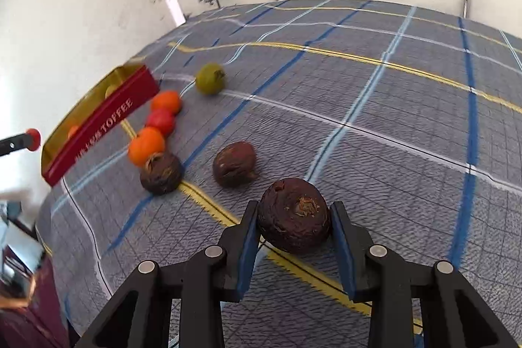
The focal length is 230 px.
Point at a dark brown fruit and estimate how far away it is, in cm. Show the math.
Location: (293, 216)
Opposite edges: (279, 180), (305, 251)
Apparent size = sqrt((305 - 279)^2 + (251 - 180)^2) = 76 px
Real size ≈ 3.7 cm
Depth = focal length * real size / apparent size = 230 * 3.7 / 76 = 11.2 cm
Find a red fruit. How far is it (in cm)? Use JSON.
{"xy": [161, 118], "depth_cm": 20.6}
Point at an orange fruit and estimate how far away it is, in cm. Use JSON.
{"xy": [148, 142], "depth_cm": 17.6}
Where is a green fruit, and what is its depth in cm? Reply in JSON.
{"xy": [210, 81], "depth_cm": 23.4}
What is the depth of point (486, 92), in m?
0.176
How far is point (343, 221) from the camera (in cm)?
9.6
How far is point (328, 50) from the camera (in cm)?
27.2
